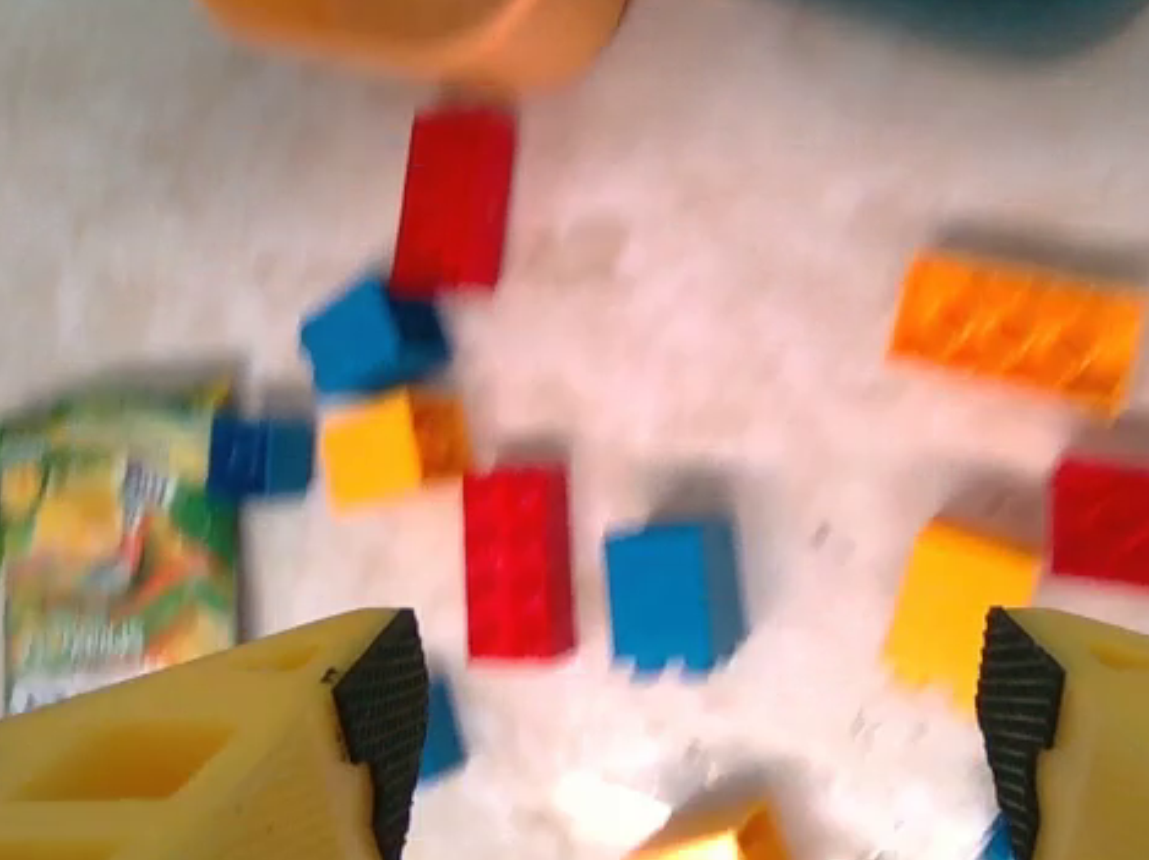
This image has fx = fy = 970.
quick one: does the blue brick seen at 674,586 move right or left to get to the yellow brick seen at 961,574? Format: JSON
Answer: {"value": "right"}
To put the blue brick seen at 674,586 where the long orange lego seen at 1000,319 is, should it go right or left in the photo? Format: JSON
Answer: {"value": "right"}
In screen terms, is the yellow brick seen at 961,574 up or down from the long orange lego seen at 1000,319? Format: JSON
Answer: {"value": "down"}
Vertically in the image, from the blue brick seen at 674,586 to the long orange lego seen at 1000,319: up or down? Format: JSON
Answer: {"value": "up"}
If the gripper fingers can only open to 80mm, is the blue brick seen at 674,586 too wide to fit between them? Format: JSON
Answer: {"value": false}
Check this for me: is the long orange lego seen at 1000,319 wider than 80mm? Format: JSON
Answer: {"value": false}
